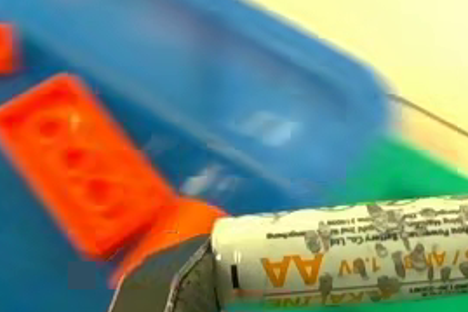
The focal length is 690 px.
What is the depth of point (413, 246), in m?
0.093
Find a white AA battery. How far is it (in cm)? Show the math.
Location: (387, 251)
Endpoints: (384, 202), (392, 298)
Size in pixels = √((392 - 384)² + (298 - 202)²) = 96 px
Actual size ≈ 1.3 cm
Depth = focal length × actual size / size in pixels = 690 × 1.3 / 96 = 9.3 cm
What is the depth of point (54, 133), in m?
0.211
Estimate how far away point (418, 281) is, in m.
0.094
